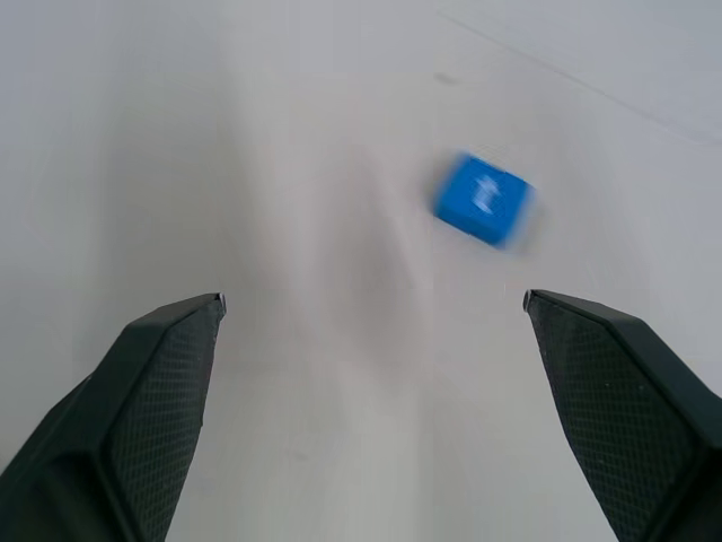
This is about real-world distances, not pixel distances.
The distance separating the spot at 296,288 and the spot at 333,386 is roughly 41 mm.
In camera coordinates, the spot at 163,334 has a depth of 71 mm.
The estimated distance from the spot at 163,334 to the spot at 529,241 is 162 mm.
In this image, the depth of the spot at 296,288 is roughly 172 mm.
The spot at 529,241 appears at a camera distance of 191 mm.
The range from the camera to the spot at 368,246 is 184 mm.
